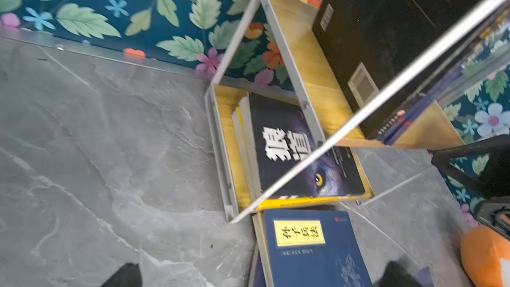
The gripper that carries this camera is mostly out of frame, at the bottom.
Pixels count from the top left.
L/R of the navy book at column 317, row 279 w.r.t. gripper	right
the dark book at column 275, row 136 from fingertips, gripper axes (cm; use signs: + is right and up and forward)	2.1, -10.8, 28.8
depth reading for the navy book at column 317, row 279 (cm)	36.1
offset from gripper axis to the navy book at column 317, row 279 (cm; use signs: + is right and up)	7.6, -24.8
